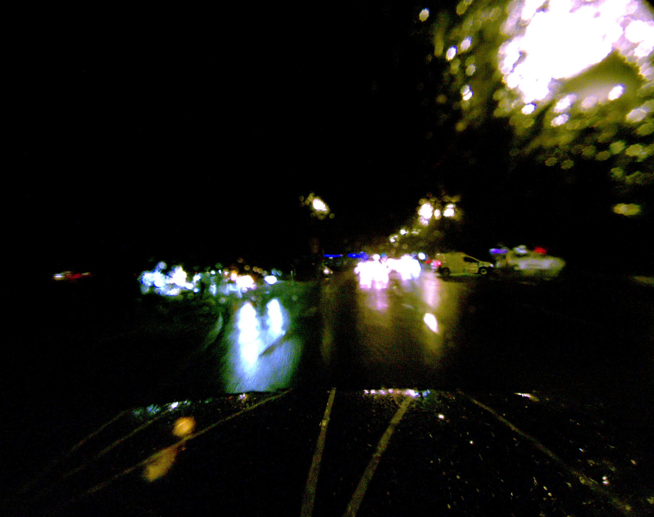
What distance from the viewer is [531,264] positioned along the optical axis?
20.5m

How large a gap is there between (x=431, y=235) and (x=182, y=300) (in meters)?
38.9

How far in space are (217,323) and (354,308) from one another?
173 inches

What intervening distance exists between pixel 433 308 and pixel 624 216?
7.72m

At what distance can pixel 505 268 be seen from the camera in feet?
69.1

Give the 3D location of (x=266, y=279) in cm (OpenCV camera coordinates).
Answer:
(-324, 115, 1316)

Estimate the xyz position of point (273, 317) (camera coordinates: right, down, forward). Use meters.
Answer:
(-1.73, 1.95, 7.96)

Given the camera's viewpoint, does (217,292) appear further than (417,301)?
Yes

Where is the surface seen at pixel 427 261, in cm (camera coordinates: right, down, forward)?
(834, 27, 1962)

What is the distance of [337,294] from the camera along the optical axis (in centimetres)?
1239

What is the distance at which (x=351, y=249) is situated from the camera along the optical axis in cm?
7180

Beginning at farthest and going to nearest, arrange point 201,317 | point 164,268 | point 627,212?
point 164,268 → point 627,212 → point 201,317

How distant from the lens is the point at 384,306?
8.54 metres

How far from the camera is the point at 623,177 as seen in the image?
8226 mm

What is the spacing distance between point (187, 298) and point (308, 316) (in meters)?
8.85

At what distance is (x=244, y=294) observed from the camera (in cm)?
1254

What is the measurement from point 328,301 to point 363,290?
3.59 m

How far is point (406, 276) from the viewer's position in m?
20.1

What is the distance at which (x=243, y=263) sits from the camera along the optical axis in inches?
2731

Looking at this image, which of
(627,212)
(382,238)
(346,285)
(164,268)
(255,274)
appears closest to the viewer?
(627,212)

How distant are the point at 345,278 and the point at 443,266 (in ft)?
28.7

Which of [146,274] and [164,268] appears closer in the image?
[146,274]

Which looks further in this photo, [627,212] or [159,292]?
[159,292]
